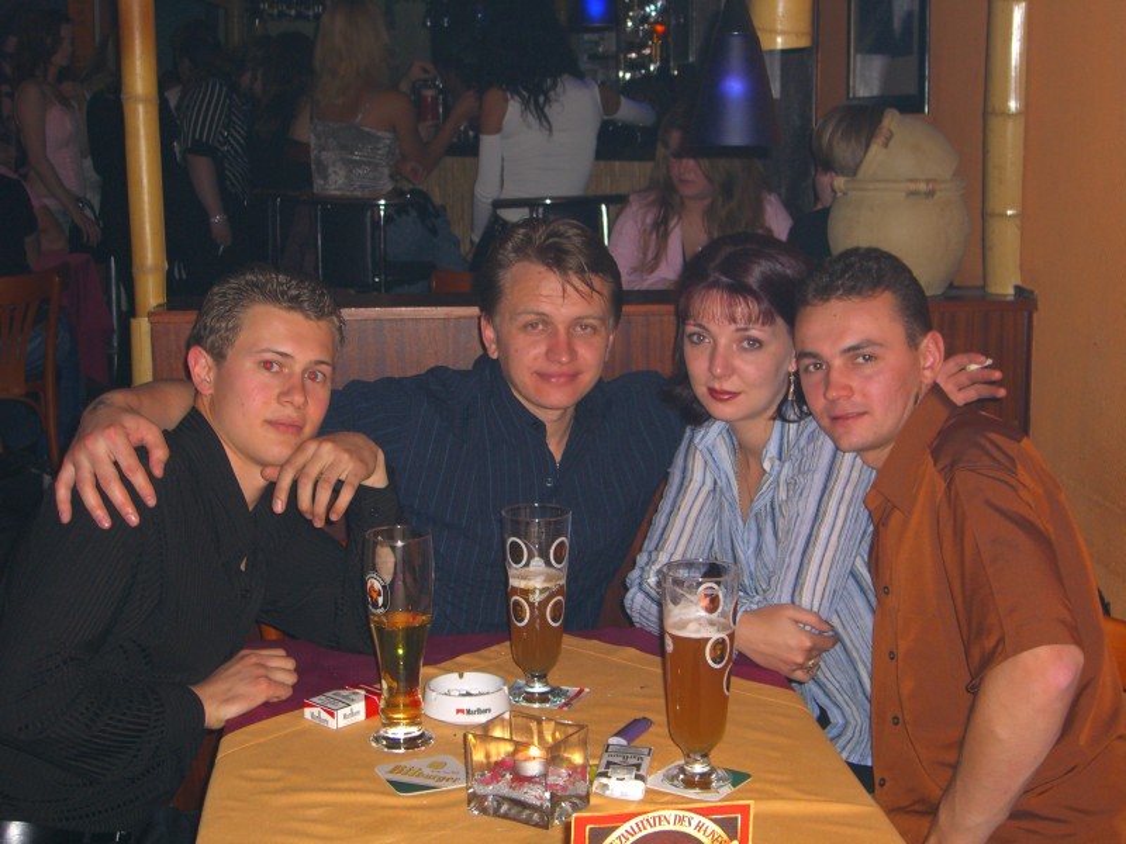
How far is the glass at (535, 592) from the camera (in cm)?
225.3
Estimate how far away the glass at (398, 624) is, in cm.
209.3
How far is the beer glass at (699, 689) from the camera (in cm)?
197.8
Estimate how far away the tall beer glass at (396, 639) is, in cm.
209.3
